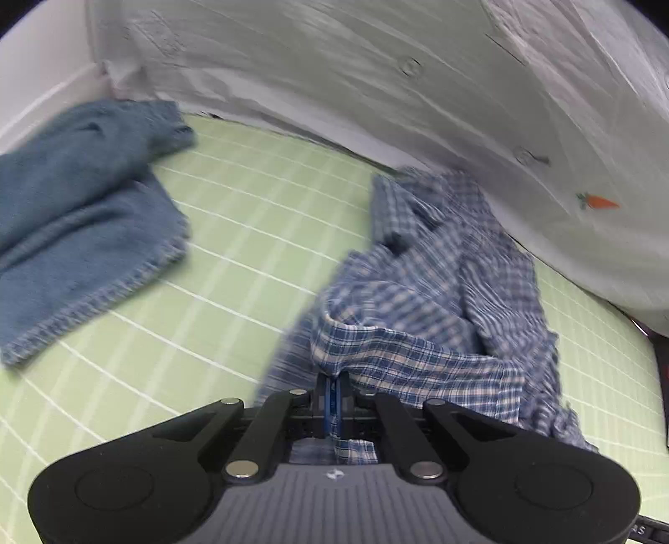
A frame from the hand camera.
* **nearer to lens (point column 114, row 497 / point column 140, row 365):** point column 114, row 497
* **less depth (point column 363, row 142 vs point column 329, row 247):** point column 329, row 247
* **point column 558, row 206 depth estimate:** 35.9 centimeters
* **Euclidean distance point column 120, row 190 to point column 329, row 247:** 23.9 centimeters
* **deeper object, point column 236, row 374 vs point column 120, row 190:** point column 120, row 190
